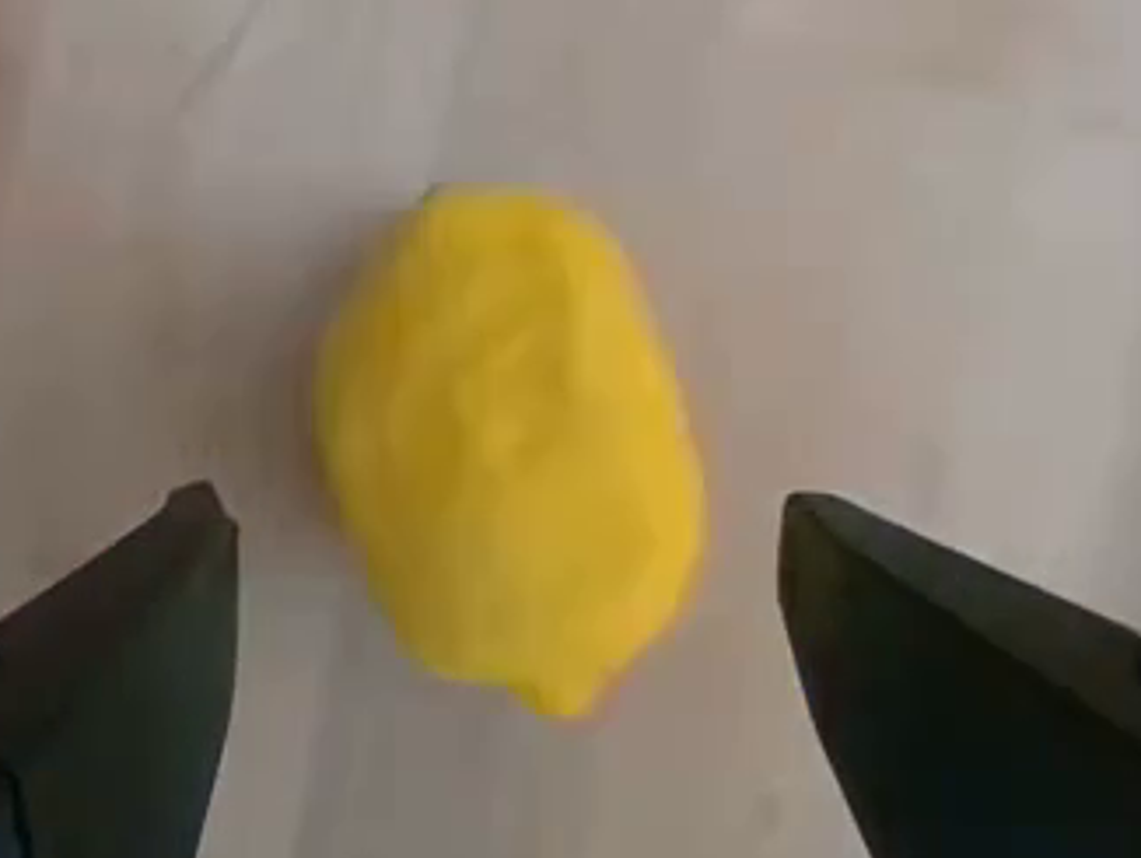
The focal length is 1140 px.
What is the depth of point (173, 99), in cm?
16.7
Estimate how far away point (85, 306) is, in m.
0.166
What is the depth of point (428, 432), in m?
0.139
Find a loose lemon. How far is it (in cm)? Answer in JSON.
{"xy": [509, 450], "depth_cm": 13.5}
